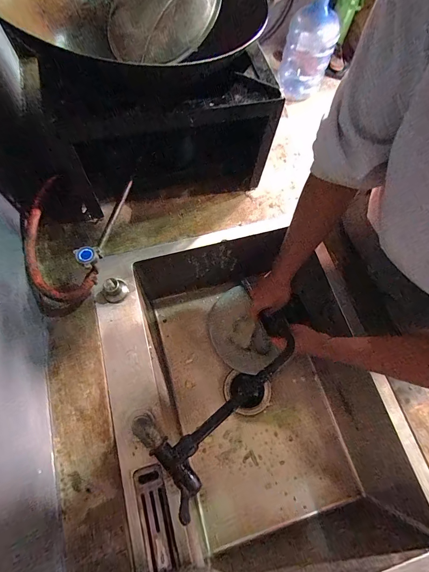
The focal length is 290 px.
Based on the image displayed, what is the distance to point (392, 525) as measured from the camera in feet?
1.567

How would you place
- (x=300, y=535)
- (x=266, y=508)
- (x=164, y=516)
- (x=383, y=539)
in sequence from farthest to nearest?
(x=266, y=508) → (x=300, y=535) → (x=383, y=539) → (x=164, y=516)

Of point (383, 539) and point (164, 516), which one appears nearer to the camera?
point (164, 516)

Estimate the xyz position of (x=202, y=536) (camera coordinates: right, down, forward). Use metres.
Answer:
(-0.024, 0.483, 0.554)

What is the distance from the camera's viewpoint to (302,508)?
58.2 cm

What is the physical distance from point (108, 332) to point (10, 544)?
29.8cm

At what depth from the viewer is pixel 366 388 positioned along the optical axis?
52.0cm

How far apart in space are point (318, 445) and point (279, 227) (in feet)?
1.556

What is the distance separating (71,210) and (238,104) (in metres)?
0.372

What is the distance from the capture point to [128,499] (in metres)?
0.414

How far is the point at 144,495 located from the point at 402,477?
16.16 inches

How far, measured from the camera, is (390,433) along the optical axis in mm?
481

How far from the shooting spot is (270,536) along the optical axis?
553 mm

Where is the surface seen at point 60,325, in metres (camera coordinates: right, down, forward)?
(-0.266, 0.069, 0.502)

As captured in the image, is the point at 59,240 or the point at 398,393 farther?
the point at 59,240

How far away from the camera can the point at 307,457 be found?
2.041 ft

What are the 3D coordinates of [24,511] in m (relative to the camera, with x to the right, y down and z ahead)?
(-0.260, 0.309, 0.393)

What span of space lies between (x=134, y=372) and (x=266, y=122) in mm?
462

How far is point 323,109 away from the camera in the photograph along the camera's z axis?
1.733m

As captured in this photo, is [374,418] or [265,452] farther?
[265,452]

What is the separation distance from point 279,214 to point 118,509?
57.2 centimetres

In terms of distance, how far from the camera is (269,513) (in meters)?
0.579

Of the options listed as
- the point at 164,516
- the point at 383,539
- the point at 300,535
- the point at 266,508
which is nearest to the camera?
the point at 164,516
